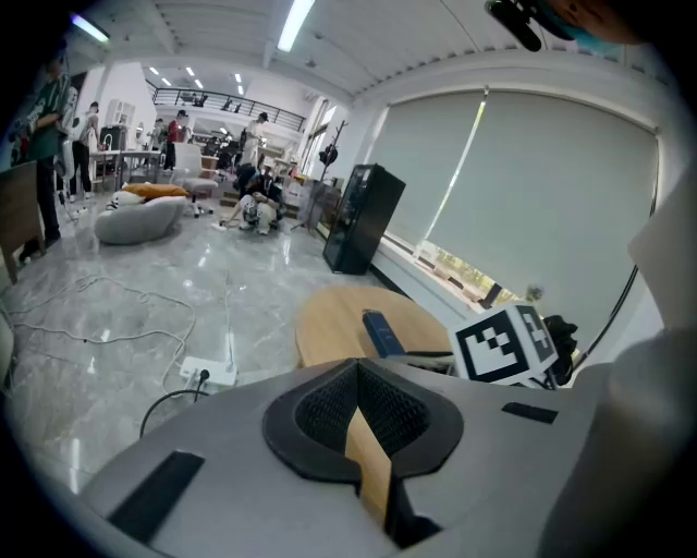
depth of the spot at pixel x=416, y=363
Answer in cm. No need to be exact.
18
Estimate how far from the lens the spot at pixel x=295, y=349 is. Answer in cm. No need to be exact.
74
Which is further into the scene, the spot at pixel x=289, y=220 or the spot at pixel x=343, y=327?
spot at pixel x=289, y=220
